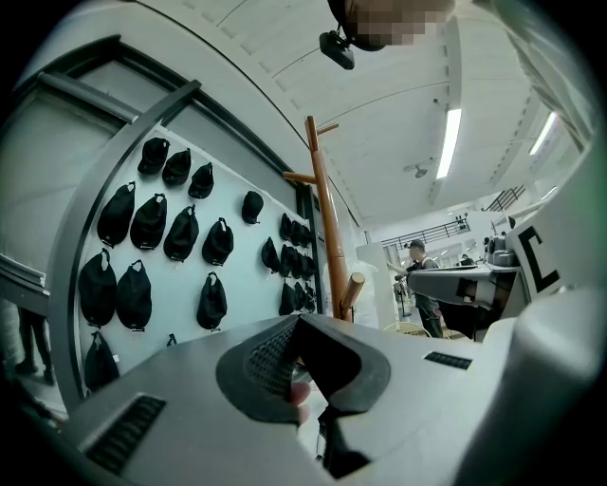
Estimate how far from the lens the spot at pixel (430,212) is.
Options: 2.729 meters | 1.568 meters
2.729 meters
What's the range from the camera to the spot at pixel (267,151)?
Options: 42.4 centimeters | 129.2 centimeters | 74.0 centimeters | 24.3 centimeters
129.2 centimeters
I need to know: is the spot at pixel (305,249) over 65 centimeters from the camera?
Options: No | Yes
Yes
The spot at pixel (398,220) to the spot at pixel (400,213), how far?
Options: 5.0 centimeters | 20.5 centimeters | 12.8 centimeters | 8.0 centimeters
20.5 centimeters
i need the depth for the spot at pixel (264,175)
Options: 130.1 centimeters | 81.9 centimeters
130.1 centimeters
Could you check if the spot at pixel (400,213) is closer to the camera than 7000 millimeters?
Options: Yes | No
Yes
